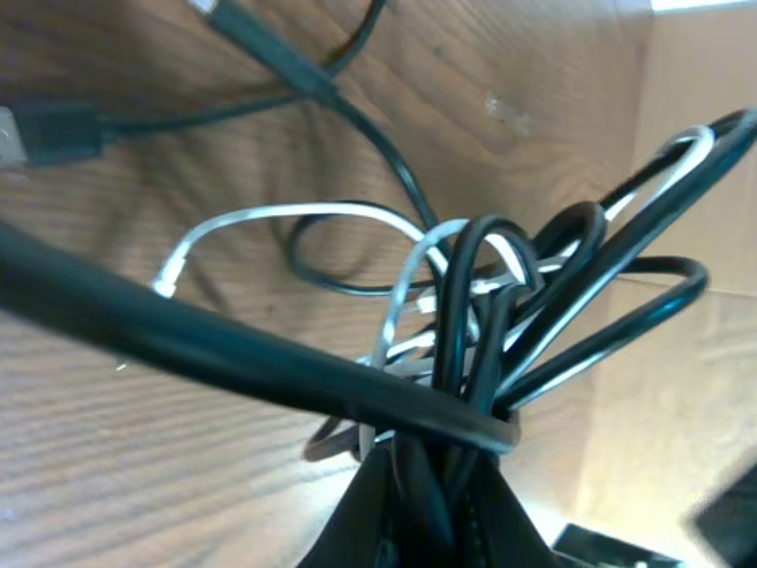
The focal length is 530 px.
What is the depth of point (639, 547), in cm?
82.9
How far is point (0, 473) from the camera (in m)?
0.136
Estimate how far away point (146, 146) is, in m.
0.156
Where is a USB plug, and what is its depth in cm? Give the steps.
Position in the image: (36, 135)
Edges: (21, 106), (24, 164)
Span in the image = √((24 - 21)² + (164 - 106)²) = 58 px
Real span ≈ 1.4 cm
Distance from the camera = focal length × real span / span in the image = 530 × 1.4 / 58 = 12.8 cm
